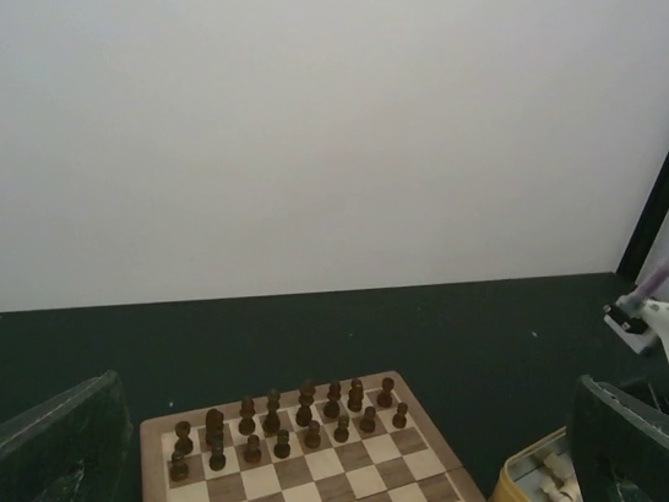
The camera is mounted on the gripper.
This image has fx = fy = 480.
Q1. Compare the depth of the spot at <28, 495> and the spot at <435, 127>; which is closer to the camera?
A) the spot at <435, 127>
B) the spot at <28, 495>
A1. B) the spot at <28, 495>

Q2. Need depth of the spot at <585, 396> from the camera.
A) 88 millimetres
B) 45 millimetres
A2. A) 88 millimetres

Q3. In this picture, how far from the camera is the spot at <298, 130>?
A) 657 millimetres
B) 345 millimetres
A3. A) 657 millimetres

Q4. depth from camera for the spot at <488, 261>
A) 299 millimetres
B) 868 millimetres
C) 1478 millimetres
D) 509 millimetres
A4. B) 868 millimetres

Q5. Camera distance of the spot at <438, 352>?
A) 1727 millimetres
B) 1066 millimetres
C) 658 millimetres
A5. C) 658 millimetres

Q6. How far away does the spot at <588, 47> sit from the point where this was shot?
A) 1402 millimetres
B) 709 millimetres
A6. B) 709 millimetres

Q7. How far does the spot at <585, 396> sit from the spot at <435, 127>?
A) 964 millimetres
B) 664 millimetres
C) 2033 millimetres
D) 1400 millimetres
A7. B) 664 millimetres

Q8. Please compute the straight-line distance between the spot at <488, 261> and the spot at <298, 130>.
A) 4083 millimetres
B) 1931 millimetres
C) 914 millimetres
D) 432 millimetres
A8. D) 432 millimetres

